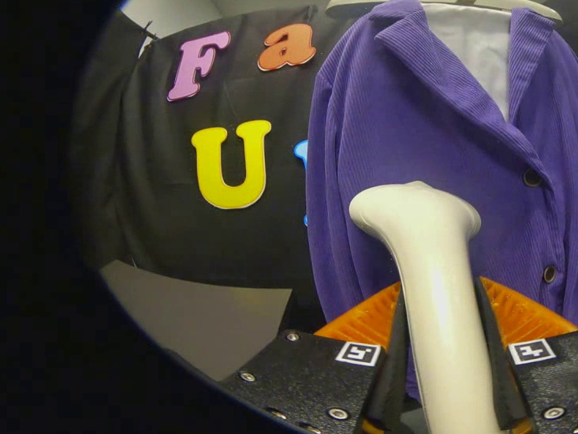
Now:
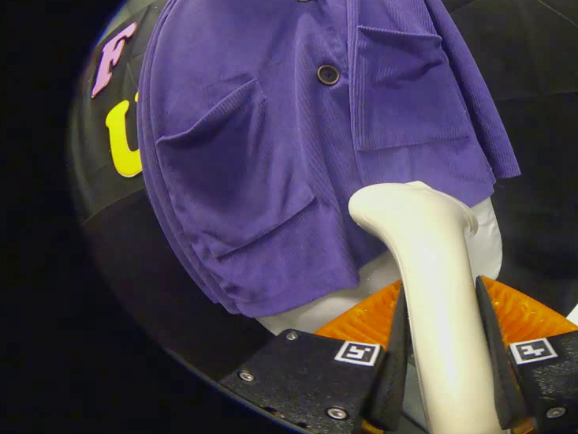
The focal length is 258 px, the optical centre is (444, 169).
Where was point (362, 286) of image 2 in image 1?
hidden
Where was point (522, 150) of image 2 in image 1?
out of view
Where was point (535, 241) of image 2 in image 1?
out of view
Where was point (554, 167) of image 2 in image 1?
out of view
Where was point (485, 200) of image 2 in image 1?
out of view
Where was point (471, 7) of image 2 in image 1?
out of view
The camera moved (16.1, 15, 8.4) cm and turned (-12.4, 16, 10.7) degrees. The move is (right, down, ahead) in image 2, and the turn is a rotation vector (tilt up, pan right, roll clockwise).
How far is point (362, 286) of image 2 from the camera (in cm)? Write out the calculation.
In image 1: hidden, so can't triangulate
Depth by eye ≈ 20.4 cm
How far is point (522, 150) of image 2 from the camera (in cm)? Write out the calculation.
In image 1: out of view, so can't triangulate
Depth by eye ≈ 75.1 cm
